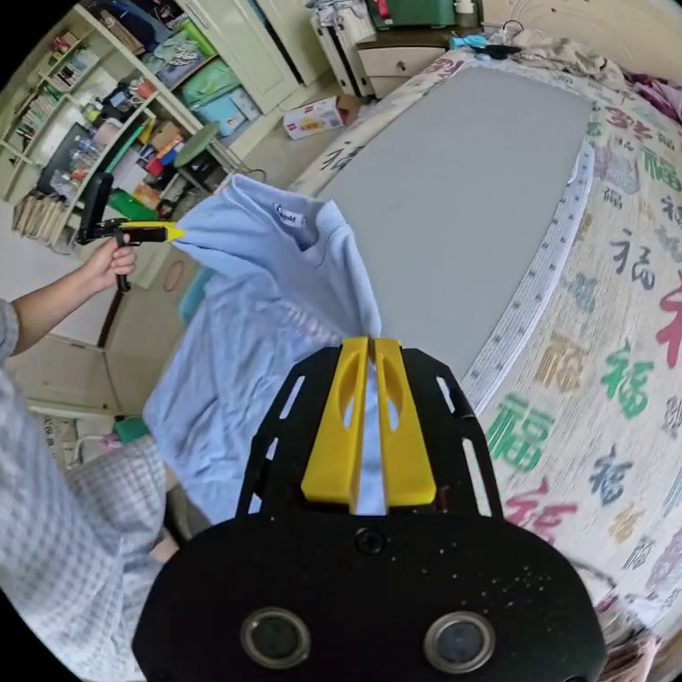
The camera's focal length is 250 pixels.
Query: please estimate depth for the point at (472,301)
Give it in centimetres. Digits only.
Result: 37
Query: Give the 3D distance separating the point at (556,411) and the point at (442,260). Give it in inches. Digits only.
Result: 13
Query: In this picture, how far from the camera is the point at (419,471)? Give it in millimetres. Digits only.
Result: 61
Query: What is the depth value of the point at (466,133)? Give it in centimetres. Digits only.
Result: 47
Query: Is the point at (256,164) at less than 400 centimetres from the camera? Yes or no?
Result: yes
